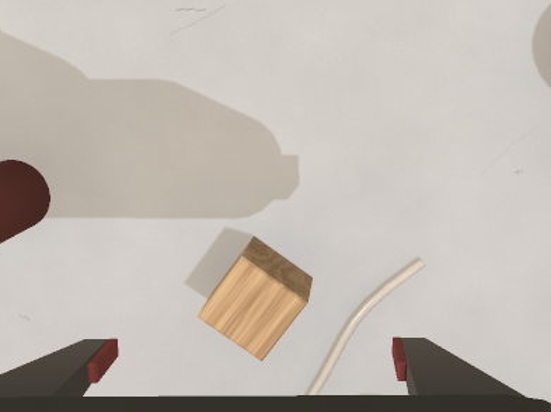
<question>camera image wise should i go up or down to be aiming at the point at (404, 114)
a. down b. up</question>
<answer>b.</answer>
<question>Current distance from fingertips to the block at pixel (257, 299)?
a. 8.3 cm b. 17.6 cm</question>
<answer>a.</answer>
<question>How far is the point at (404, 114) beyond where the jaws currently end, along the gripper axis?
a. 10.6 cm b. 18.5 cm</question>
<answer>a.</answer>
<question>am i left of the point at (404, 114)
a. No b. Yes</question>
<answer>b.</answer>
